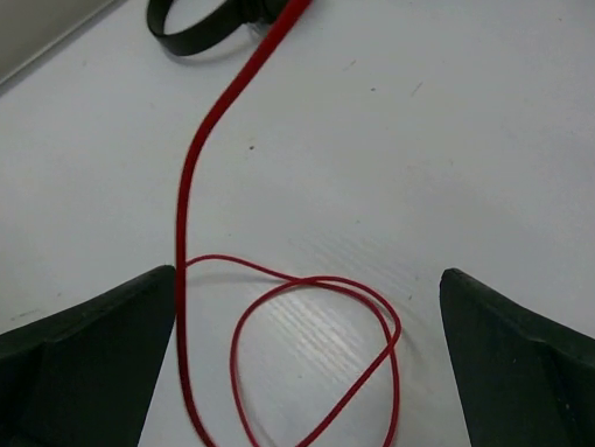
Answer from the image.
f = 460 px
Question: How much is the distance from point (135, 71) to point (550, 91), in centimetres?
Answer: 36.9 cm

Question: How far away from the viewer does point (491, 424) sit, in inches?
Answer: 4.0 in

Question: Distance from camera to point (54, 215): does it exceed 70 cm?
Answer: no

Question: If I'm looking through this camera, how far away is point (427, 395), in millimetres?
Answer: 235 mm

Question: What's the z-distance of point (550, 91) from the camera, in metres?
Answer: 0.311 m

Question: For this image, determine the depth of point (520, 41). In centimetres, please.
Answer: 34.2 cm

